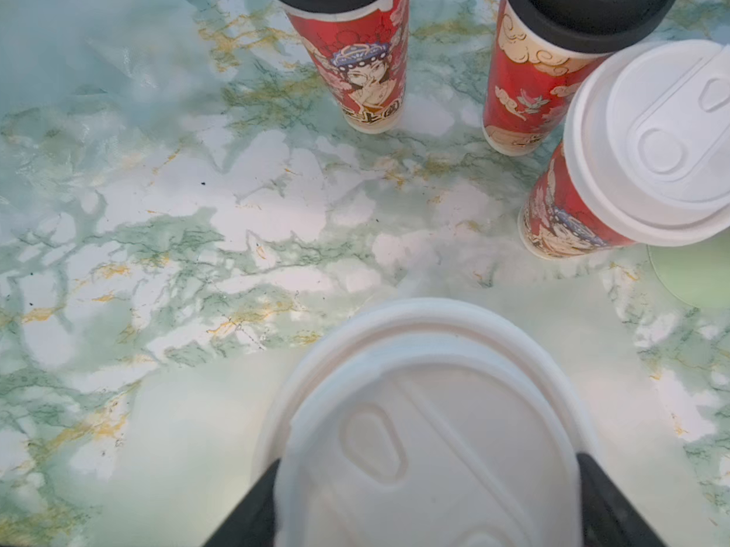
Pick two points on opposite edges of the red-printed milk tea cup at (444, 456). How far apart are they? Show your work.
Real size ≈ 7.8 cm
Edges: (257, 456), (576, 456)
Size in the image = 576 − 257 = 319 px
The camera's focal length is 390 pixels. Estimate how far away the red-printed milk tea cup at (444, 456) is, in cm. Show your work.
Distance = focal length × real size / size in the image = 390 × 7.8 / 319 = 9.5 cm
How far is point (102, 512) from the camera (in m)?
0.305
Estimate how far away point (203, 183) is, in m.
0.346
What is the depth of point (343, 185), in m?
0.347
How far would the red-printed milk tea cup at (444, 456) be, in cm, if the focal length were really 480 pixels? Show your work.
Distance = focal length × real size / size in the image = 480 × 7.8 / 319 = 11.7 cm
